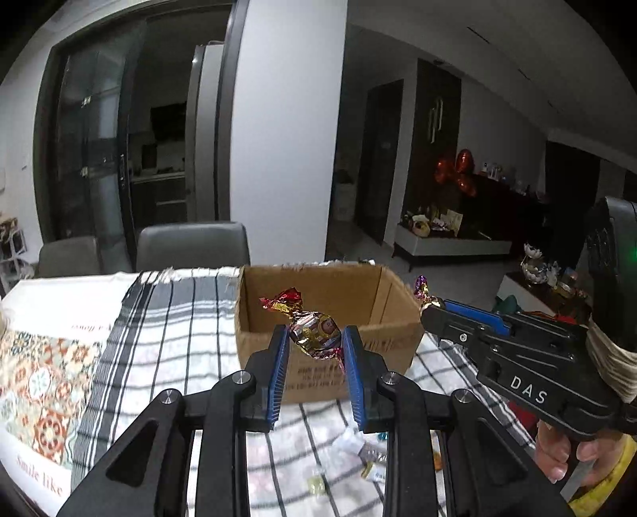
further back: the point at (x=159, y=386) or the point at (x=254, y=389) - the point at (x=159, y=386)
depth to the point at (x=496, y=280) - 92.7 inches
the point at (x=200, y=338) z distance from camera - 16.1 inches
the point at (x=227, y=253) depth (from camera) - 27.1 inches
the point at (x=395, y=415) or the point at (x=422, y=173) farther away - the point at (x=422, y=173)
dist the point at (x=227, y=253) to the point at (x=422, y=173) - 91.0 inches
